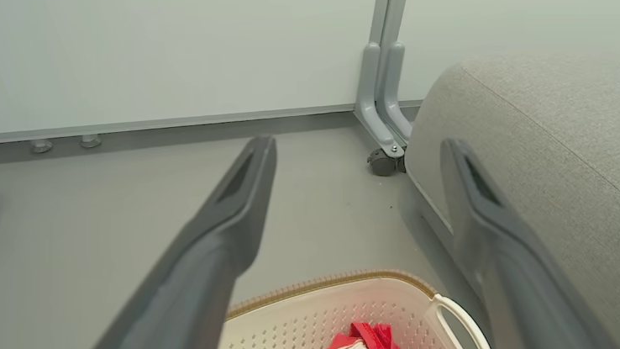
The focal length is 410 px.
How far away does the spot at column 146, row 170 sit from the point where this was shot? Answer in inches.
Estimated at 33.3 inches.

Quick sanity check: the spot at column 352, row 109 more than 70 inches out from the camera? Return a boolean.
false

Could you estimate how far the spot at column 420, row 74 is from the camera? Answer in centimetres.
98.8 centimetres.

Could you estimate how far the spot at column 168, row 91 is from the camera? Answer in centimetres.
I'd estimate 81.7 centimetres.

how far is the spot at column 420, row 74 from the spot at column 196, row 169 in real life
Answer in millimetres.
That's roughly 572 millimetres.

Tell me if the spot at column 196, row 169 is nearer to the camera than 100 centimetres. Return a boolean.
true

